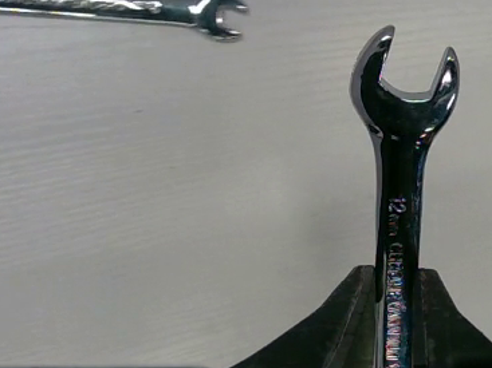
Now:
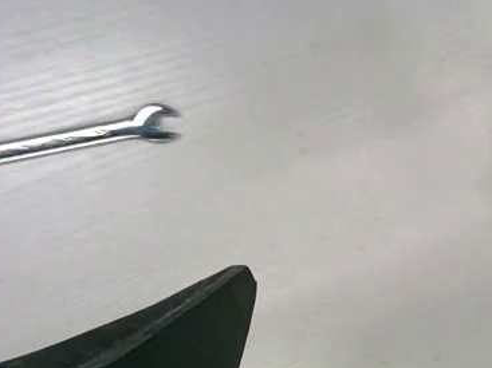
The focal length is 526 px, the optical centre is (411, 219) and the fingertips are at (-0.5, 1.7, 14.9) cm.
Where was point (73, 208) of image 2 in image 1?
[90, 96]
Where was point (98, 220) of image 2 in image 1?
[120, 119]
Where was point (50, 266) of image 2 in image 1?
[43, 165]
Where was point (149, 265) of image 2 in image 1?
[172, 189]
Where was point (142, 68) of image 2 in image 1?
out of view
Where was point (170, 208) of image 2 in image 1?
[212, 125]
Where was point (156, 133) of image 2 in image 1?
[214, 27]
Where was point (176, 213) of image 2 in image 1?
[217, 133]
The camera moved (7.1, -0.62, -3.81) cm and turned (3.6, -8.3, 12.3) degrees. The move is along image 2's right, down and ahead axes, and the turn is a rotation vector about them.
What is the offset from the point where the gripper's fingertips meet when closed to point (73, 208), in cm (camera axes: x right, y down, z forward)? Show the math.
Same point in image 1: (90, 96)
Lens distortion: small
Corrected for the turn = (90, 96) rotated by (-3.6, 8.3, -12.3) degrees = (175, 195)
Disparity in x = 175 - 73 = 102 px
Pixels from centre = 175 - 411 = -236 px
Depth = (focal length * move right - pixels from centre * move ahead) / disparity = (526 * 7.1 - (-236) * (-3.81)) / 102 = (3734.6 - 899.16) / 102 = 2835.44 / 102 = 27.8 cm
Right of the camera ~ -18.2 cm
Down from the camera ~ -0.6 cm
From the fingertips = (right, down, depth) - fingertips = (-18.2, -0.6, 27.8) - (-0.5, 1.7, 14.9) = (-17.7, -2.3, 12.9) cm
Between the fingers? no
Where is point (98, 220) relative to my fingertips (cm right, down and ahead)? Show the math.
Same point in image 1: (120, 119)
Lens distortion: small
Corrected for the turn = (120, 119) rotated by (-3.6, 8.3, -12.3) degrees = (204, 210)
Disparity in x = 204 - 98 = 106 px
Pixels from centre = 204 - 411 = -207 px
Depth = (focal length * move right - pixels from centre * move ahead) / disparity = (526 * 7.1 - (-207) * (-3.81)) / 106 = (3734.6 - 788.67) / 106 = 2945.93 / 106 = 27.8 cm
Right of the camera ~ -16.8 cm
Down from the camera ~ 0.0 cm
From the fingertips = (right, down, depth) - fingertips = (-16.8, 0.0, 27.8) - (-0.5, 1.7, 14.9) = (-16.3, -1.7, 12.9) cm
Between the fingers? no
